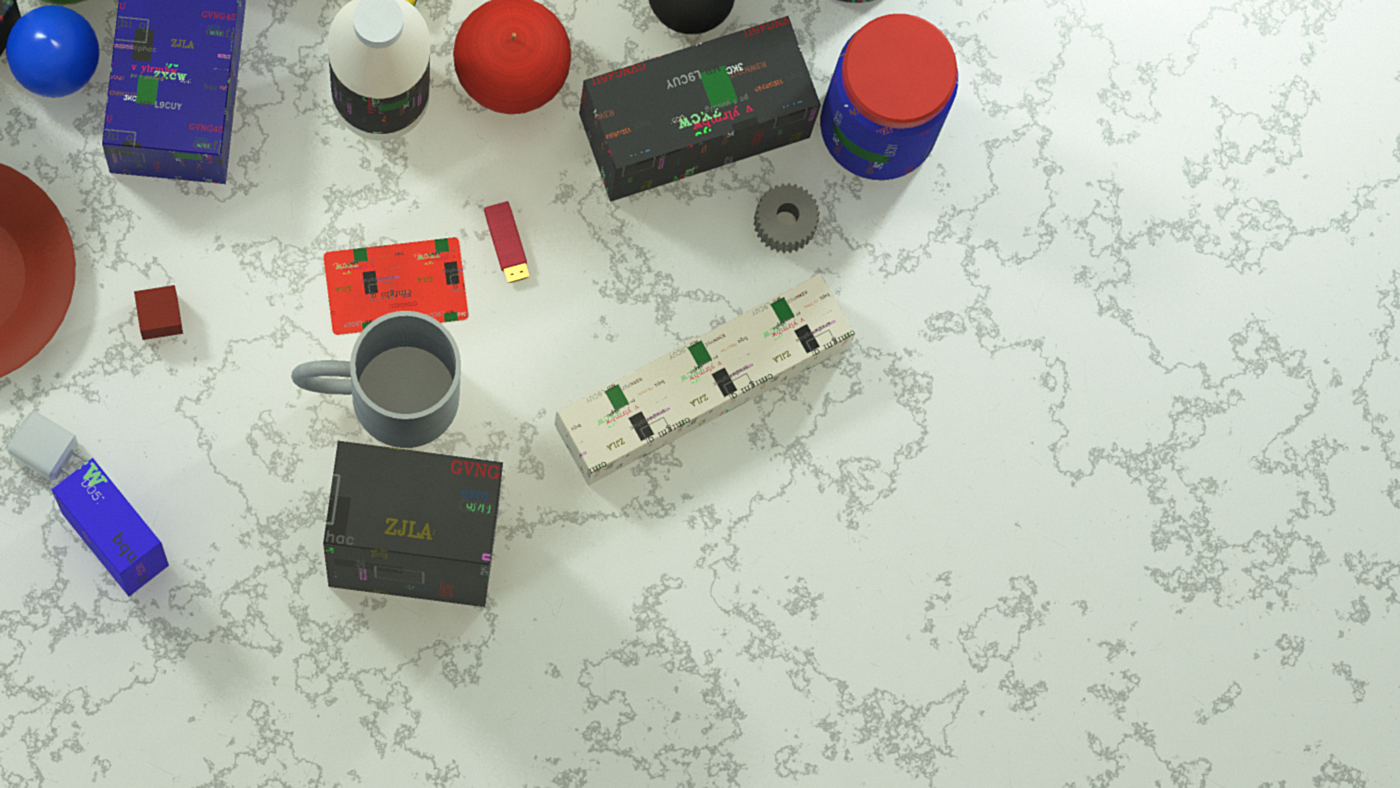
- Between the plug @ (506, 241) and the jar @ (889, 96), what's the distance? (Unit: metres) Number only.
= 0.27
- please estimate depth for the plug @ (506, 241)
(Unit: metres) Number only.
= 2.67
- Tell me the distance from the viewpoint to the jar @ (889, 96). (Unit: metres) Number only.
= 2.58
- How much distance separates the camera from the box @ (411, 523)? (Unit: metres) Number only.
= 2.48
